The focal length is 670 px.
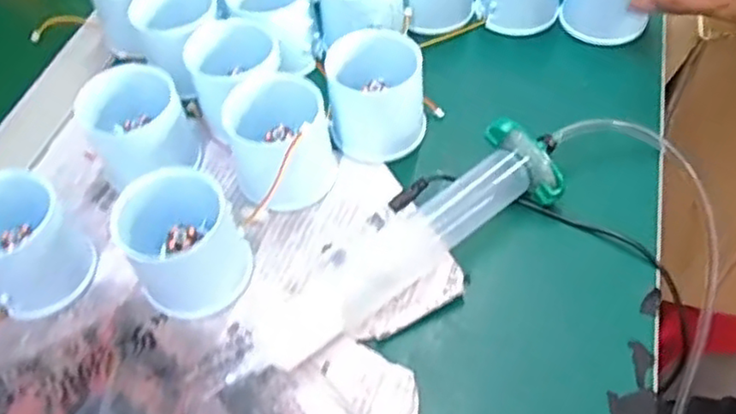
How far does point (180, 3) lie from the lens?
39.5 cm

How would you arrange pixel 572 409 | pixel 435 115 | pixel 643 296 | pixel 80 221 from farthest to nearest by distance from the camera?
pixel 435 115
pixel 80 221
pixel 643 296
pixel 572 409

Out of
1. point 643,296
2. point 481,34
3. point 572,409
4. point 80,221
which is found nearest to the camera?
point 572,409

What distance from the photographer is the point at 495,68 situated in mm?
422

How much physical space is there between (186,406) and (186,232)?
7.9 centimetres

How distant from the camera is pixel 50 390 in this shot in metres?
0.301

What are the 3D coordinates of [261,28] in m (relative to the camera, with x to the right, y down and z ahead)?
(-0.061, -0.102, 0.381)

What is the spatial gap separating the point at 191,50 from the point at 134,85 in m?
0.037

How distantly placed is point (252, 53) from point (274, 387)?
192mm

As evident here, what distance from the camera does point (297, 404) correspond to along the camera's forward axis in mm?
293

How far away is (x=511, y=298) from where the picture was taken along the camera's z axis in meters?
0.321

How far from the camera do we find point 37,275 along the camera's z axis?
1.035ft

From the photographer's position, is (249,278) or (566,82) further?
(566,82)

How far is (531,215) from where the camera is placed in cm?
34.7

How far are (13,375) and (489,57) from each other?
1.054 feet

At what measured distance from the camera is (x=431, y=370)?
298 mm

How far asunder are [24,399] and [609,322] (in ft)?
0.880

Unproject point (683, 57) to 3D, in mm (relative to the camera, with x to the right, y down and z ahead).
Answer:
(199, -94, 419)

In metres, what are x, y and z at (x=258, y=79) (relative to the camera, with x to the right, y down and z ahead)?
(-0.058, -0.067, 0.352)

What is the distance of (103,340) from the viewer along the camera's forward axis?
315 millimetres

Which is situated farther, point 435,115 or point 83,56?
point 83,56

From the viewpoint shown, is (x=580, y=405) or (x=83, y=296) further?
(x=83, y=296)

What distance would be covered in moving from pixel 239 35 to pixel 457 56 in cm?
14.0
